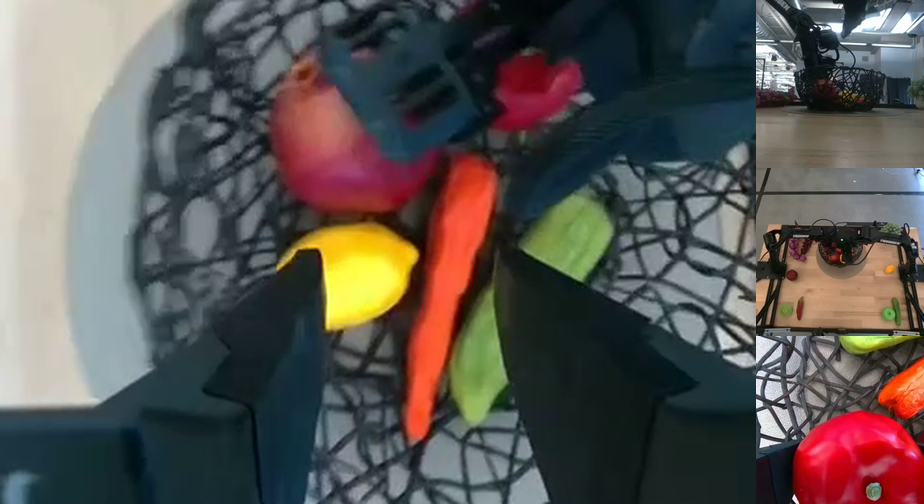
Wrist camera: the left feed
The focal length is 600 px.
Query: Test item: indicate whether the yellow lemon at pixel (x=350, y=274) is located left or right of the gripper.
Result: left
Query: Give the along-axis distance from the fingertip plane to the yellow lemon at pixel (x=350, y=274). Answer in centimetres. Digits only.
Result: 13.5
